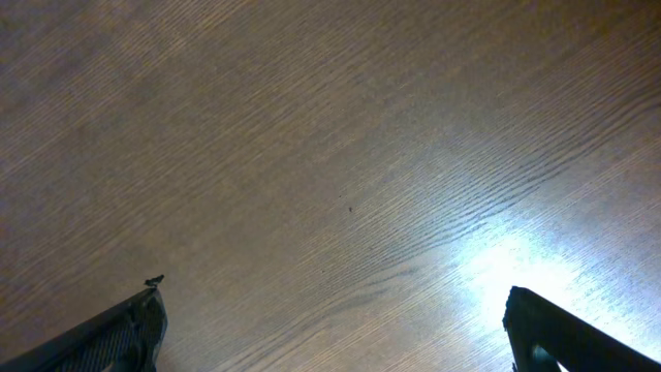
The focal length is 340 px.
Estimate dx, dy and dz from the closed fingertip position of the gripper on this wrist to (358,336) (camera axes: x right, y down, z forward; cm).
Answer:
(3.0, 10.9, 22.2)

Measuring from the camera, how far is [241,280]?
0.991 ft

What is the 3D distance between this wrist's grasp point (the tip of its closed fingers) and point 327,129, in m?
0.208

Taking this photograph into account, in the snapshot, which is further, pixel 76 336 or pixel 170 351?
pixel 170 351

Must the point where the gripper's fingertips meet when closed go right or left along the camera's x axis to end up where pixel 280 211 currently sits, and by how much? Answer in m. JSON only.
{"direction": "left", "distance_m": 0.041}

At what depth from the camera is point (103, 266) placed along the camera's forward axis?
293 mm

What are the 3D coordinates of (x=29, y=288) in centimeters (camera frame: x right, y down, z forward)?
(-26.3, 9.2, 29.3)

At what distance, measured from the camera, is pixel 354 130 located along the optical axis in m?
0.287

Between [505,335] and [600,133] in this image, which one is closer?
[600,133]

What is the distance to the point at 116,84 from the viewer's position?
0.271m

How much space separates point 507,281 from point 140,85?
1.213ft

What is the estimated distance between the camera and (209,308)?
30.5 cm

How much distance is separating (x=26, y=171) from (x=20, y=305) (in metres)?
0.121

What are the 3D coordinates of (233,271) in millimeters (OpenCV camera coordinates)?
(-84, 78, 300)

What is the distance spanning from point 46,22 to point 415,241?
35.4 centimetres

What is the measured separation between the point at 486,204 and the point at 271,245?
0.651 feet

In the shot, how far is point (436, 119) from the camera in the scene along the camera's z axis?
28.9 cm

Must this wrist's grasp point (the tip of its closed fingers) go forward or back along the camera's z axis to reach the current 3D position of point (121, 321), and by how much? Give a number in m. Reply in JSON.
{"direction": "back", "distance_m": 0.019}

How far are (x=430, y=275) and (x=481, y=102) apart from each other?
0.161 meters

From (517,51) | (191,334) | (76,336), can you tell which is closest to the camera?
(76,336)

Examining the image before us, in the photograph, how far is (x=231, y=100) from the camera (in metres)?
0.278

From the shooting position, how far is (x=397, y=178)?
0.969 ft

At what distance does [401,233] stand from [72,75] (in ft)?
1.001

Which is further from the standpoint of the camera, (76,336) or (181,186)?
(181,186)

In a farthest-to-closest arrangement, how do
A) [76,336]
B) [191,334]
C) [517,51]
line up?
[191,334], [517,51], [76,336]

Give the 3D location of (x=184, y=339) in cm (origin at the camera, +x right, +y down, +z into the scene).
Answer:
(-13.2, 14.3, 30.8)

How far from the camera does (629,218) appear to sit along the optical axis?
1.027 ft
